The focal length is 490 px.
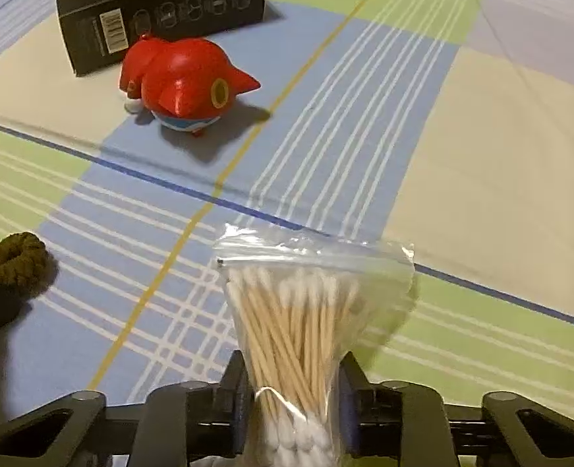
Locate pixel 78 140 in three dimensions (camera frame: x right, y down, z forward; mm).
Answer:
(-112, -50, 245)

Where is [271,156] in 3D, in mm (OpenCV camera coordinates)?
(-7, -37, 234)

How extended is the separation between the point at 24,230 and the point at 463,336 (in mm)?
199

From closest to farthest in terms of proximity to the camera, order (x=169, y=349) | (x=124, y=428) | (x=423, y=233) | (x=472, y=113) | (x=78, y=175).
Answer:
(x=124, y=428) → (x=169, y=349) → (x=423, y=233) → (x=78, y=175) → (x=472, y=113)

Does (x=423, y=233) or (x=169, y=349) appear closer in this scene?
(x=169, y=349)

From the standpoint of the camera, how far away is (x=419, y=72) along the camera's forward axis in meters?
0.274

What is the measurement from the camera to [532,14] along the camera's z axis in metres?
0.326

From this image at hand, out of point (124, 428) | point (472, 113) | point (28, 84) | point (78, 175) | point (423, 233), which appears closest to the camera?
point (124, 428)

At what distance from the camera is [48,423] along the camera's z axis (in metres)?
0.075

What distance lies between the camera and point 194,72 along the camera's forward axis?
8.39 inches

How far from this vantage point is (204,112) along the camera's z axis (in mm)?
218

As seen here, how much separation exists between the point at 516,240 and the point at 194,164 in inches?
6.06

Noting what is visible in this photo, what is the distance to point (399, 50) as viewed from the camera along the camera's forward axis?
288 millimetres

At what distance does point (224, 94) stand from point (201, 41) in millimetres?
30

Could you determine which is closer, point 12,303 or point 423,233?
point 12,303

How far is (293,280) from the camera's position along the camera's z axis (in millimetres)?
147

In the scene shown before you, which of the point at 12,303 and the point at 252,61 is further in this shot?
the point at 252,61

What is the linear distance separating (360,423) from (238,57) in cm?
24.0

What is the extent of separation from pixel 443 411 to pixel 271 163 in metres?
0.165

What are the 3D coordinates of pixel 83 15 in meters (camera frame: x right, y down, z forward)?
(-0.118, -0.127, 0.250)

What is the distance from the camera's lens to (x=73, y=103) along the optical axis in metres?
0.264

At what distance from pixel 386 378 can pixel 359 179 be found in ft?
0.310

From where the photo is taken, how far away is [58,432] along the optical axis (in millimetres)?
74
